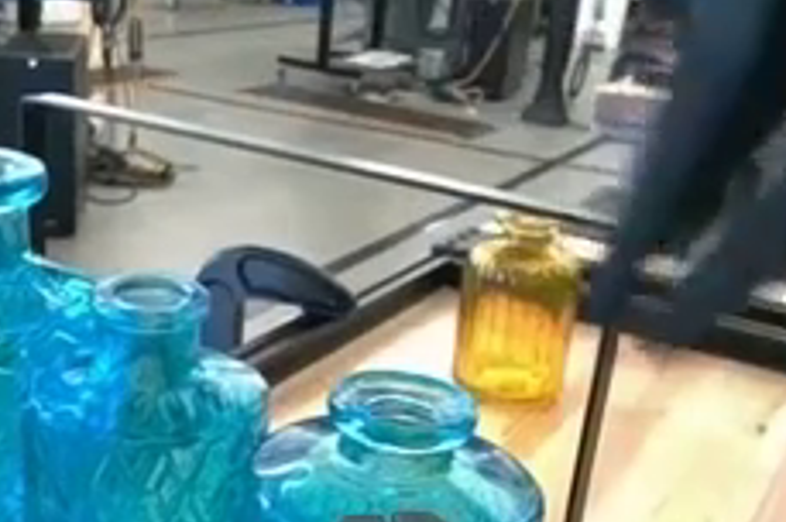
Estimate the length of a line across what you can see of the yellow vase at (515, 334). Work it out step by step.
Real size: about 9.7 cm
Edge pixels: (507, 398), (530, 217)
Apparent size = sqrt((530 - 507)^2 + (398 - 217)^2) = 182 px
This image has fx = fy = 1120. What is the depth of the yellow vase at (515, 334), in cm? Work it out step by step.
Depth = focal length * real size / apparent size = 1120 * 9.7 / 182 = 59.7 cm
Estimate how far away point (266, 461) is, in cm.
25.2
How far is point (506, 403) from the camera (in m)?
0.60
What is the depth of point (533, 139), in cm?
502.4
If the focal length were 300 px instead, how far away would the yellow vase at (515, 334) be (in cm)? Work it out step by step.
Depth = focal length * real size / apparent size = 300 * 9.7 / 182 = 16.0 cm
